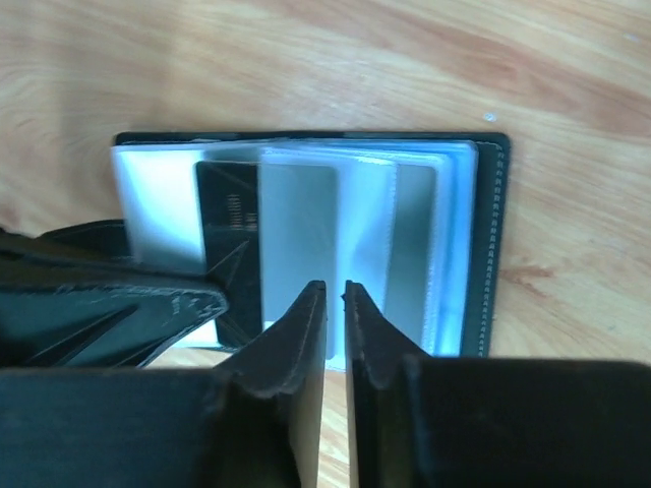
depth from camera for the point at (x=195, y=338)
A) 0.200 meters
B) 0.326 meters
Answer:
A
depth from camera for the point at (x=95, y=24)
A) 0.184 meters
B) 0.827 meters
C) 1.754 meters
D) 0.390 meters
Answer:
A
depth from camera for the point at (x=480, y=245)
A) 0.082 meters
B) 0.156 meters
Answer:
B
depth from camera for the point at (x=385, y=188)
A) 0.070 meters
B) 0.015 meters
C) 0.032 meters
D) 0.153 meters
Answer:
D
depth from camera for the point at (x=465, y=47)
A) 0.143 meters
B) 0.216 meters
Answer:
A
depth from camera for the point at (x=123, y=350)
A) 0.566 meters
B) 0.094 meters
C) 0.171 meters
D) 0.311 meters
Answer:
C
